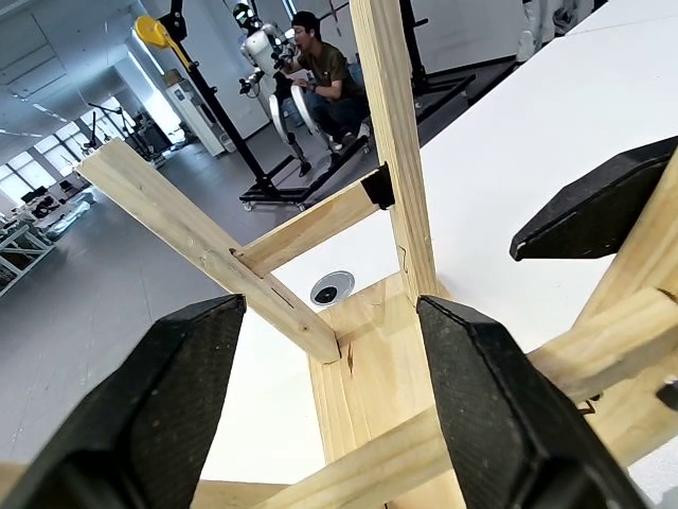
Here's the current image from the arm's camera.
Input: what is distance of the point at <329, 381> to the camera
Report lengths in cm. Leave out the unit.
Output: 27.1
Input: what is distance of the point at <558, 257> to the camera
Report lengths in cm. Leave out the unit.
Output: 12.1
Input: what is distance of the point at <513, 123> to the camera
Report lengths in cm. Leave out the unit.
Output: 44.6
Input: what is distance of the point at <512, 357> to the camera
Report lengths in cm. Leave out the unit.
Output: 6.4
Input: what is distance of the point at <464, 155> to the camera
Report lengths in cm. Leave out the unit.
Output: 44.0
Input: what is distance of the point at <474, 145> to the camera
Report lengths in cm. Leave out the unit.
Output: 44.8
